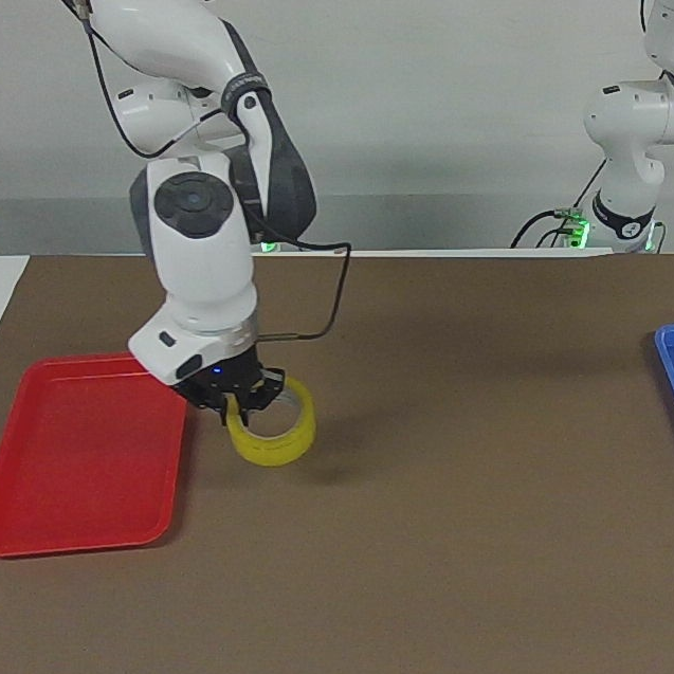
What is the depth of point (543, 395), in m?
1.067
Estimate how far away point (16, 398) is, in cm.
101.6
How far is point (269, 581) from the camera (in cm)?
87.7
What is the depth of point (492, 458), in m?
0.994
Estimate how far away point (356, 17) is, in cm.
148.6
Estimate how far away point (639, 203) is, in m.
1.260
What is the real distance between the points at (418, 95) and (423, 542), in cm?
119.7
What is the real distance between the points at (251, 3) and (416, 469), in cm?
114.2
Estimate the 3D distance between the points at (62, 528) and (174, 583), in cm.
18.7
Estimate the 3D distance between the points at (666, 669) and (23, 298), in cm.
119.7
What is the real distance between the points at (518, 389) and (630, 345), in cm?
22.1
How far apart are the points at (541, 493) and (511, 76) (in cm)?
113.8
